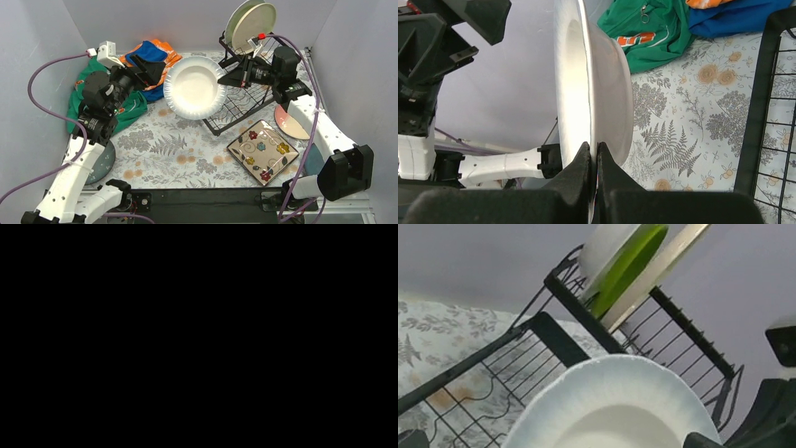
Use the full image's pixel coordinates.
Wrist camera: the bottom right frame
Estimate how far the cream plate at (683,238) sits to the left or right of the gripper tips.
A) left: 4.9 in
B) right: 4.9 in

B) right: 4.9 in

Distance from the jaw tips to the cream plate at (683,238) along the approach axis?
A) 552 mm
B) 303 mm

B) 303 mm

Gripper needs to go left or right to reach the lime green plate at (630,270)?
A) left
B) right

B) right

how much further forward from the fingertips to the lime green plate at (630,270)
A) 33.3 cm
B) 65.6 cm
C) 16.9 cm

A) 33.3 cm

